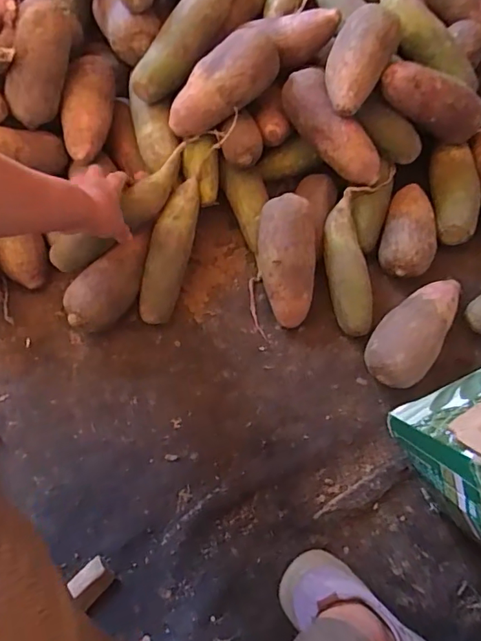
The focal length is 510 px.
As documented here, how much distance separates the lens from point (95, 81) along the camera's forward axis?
0.64 metres

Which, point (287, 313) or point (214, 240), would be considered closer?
point (287, 313)

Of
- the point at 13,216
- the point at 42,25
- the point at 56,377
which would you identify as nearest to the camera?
the point at 13,216

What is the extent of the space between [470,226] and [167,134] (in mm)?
410

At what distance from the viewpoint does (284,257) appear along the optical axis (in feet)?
2.00

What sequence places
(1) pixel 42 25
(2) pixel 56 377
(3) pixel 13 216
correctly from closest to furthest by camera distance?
(3) pixel 13 216
(1) pixel 42 25
(2) pixel 56 377

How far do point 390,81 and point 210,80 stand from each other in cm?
21.2

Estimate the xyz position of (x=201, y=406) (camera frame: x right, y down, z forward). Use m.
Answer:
(-0.050, 0.109, 0.645)

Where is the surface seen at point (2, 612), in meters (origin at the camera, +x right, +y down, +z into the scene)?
(-0.109, 0.133, 0.234)

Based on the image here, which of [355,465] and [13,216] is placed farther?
[355,465]

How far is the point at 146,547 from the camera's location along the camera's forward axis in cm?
59.7

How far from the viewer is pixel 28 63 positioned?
0.59 m

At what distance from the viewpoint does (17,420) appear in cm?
64.4

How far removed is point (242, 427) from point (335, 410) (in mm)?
117

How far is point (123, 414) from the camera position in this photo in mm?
643

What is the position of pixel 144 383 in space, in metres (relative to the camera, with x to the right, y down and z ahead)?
(-0.124, 0.081, 0.658)

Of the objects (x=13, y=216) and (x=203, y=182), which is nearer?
(x=13, y=216)

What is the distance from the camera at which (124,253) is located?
64.6cm

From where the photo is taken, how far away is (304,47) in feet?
2.10

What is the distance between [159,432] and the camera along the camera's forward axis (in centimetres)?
63.6

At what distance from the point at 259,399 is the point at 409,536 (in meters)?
0.23

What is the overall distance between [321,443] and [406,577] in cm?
17.2

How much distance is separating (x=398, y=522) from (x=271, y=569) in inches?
6.20
